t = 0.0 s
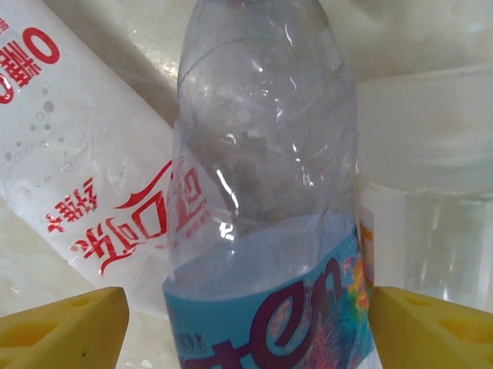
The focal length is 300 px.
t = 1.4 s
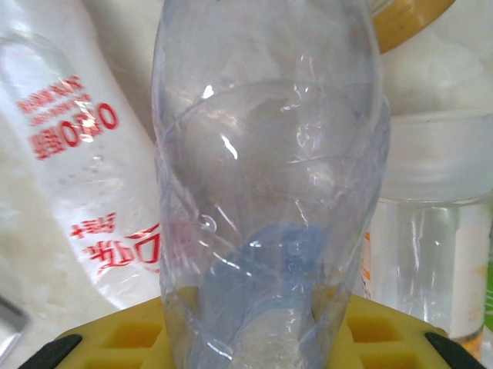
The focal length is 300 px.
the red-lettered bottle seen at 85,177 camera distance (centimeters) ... 14
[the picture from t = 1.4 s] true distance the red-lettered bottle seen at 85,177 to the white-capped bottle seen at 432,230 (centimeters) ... 16
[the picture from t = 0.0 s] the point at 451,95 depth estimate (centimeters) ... 13
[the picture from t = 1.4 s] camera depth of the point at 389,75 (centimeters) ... 16
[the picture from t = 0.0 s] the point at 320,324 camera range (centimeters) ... 9
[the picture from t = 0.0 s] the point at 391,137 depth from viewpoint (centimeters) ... 14
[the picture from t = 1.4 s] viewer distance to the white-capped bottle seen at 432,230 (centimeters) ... 14
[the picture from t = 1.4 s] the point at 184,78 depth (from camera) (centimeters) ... 17
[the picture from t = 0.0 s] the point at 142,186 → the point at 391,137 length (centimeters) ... 11
